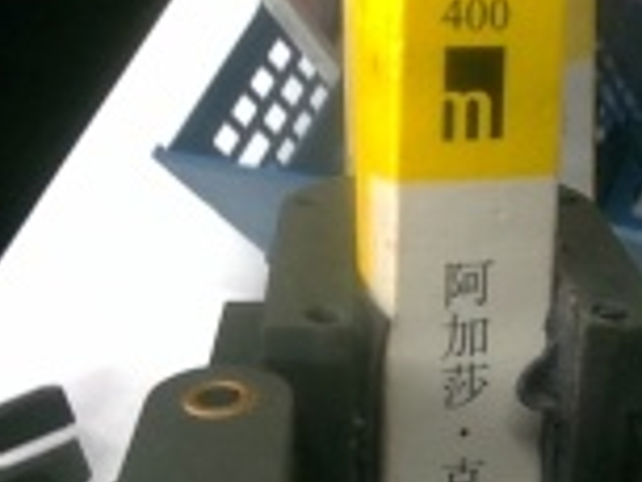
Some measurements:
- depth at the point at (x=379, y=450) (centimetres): 8.8
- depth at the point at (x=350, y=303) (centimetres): 8.4
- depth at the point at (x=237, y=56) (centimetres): 43.3
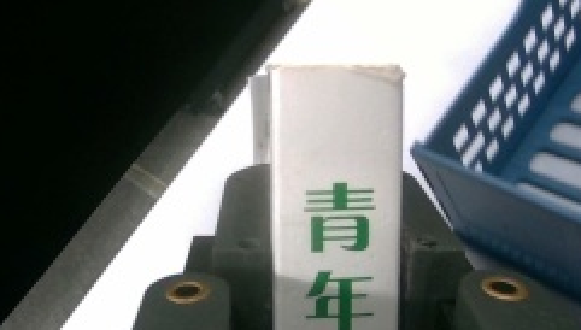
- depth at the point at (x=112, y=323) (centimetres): 41.8
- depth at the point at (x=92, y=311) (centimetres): 43.6
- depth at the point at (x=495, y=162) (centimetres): 31.6
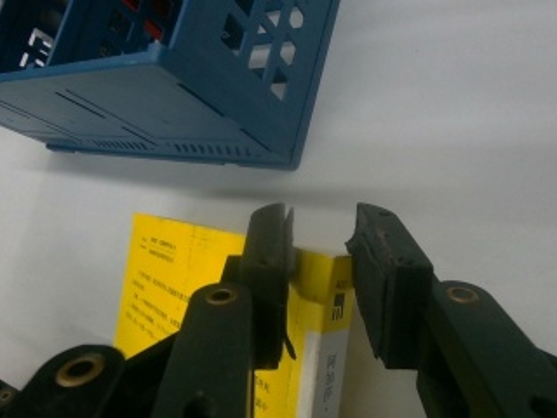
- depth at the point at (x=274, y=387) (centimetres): 9.7
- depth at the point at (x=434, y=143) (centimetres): 16.3
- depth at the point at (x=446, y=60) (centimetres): 16.9
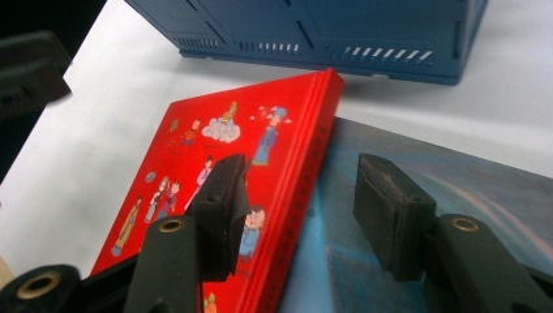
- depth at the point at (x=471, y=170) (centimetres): 10.8
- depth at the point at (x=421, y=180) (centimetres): 11.5
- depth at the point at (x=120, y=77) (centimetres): 34.0
